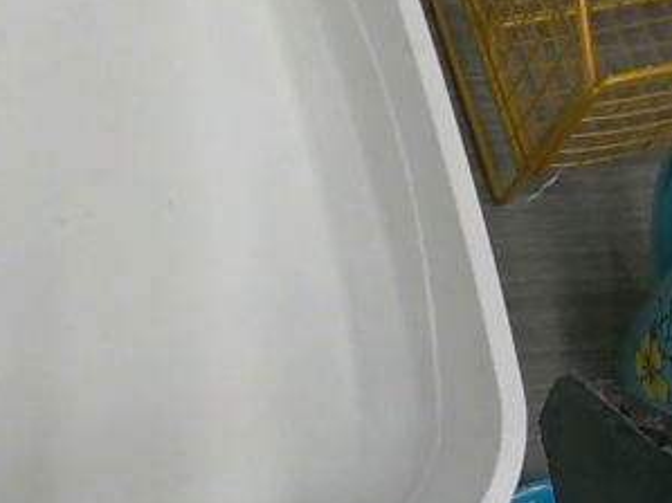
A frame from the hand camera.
Question: Is the tub at (84, 165) in excess of 30 cm from the lens? True or false?
Answer: True.

Question: Can you estimate how far the surface at (322, 268) is from the tub at (84, 165), in centimetres? A rough figure will do. Just the number.
Answer: 11

Question: Find the real distance, not the image one, between the surface at (403, 171) and the surface at (414, 468). I need it in centimetres. A rough figure will do. Just the number.
Answer: 12

